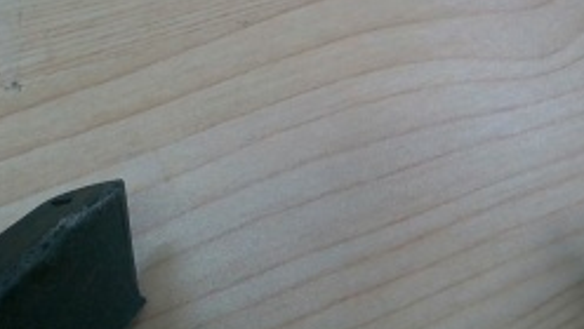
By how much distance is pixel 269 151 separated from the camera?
11.5 cm

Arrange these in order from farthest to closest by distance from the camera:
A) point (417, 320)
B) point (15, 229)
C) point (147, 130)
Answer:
point (147, 130) → point (417, 320) → point (15, 229)

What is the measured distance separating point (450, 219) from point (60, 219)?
73mm

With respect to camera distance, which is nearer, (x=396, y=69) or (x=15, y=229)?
(x=15, y=229)

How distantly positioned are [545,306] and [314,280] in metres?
0.046

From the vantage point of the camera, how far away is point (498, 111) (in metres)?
0.117

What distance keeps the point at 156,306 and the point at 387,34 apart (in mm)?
84

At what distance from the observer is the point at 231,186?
0.112m

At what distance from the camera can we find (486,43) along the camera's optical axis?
12.6 cm

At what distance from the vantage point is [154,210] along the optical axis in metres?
0.110

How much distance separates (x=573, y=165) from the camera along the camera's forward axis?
0.361 ft

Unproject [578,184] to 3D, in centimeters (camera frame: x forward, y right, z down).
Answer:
(10.8, 6.3, 0.4)

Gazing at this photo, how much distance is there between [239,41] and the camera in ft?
0.426

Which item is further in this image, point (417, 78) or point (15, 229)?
point (417, 78)

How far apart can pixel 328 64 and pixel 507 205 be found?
0.175 ft

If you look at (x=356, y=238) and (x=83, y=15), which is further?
(x=83, y=15)

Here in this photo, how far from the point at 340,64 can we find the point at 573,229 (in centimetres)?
6.5

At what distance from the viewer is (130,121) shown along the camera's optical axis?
0.120 meters

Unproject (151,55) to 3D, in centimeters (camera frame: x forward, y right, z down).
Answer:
(12.9, -3.4, -2.7)

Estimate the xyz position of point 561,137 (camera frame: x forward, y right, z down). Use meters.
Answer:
(0.113, 0.062, -0.006)

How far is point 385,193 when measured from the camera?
10.9cm

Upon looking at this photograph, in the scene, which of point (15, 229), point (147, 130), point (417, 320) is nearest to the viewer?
point (15, 229)

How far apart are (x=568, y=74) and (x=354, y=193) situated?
0.062 meters
